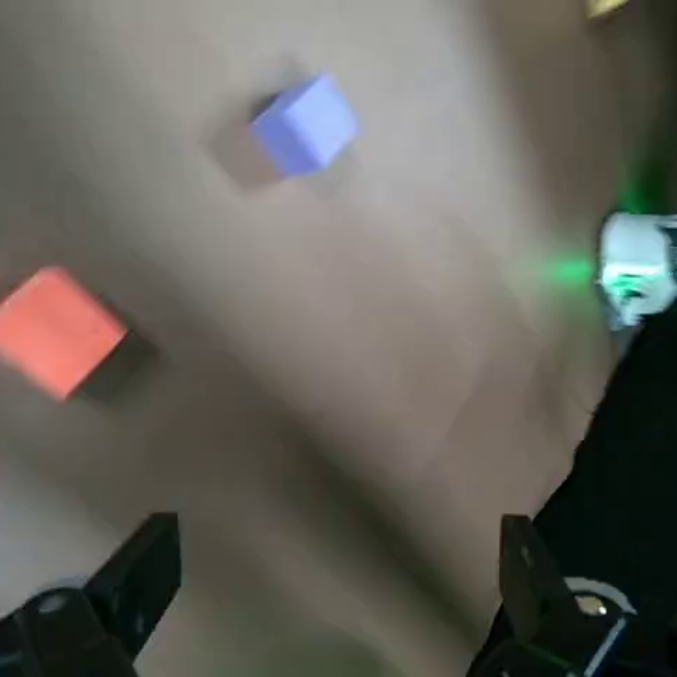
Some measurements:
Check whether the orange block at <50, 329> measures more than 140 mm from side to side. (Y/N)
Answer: N
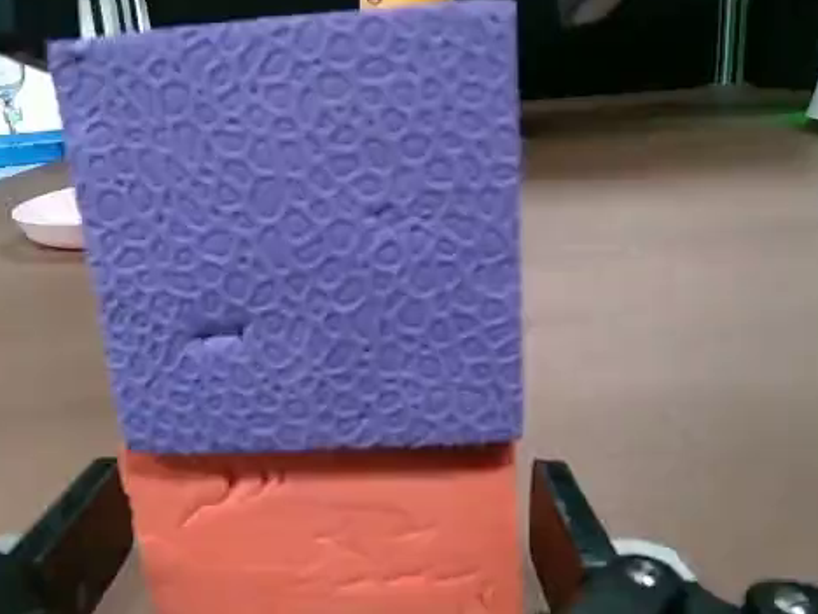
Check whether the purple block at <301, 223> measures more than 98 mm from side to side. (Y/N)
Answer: N
